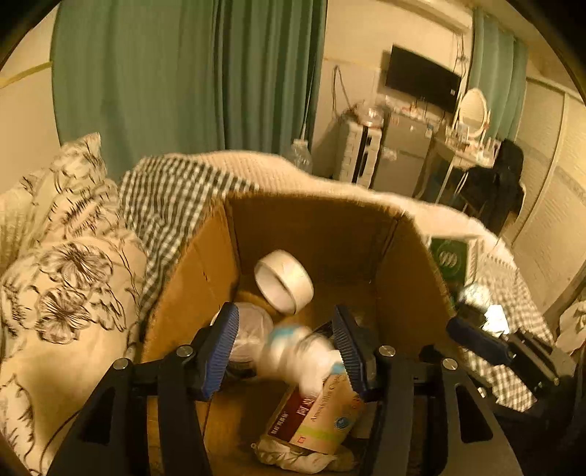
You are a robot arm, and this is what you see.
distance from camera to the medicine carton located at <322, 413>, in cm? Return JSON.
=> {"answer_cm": 16.4}
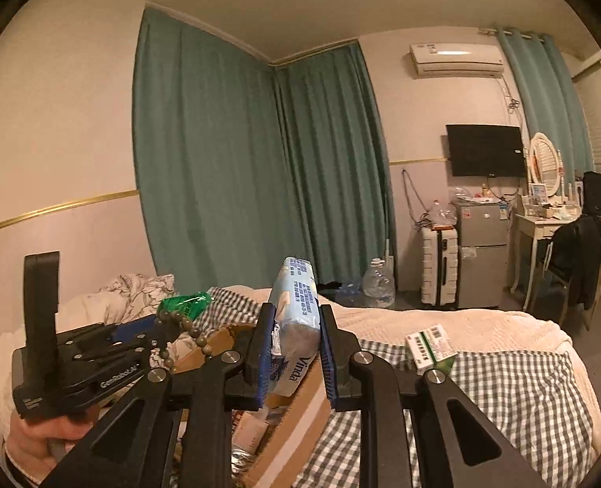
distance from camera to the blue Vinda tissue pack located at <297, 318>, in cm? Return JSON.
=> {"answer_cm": 9.4}
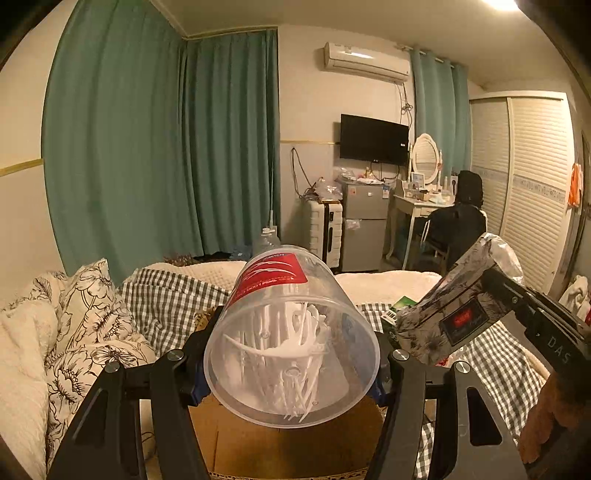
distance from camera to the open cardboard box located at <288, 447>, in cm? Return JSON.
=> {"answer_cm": 24.7}
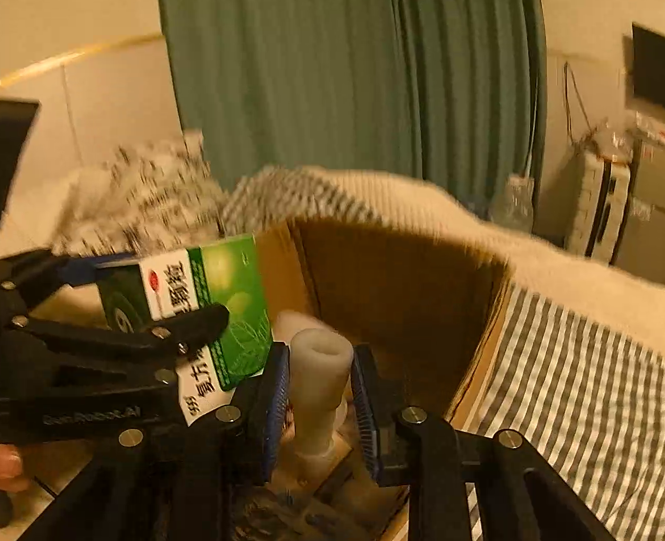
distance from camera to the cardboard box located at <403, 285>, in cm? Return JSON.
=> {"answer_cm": 26.7}
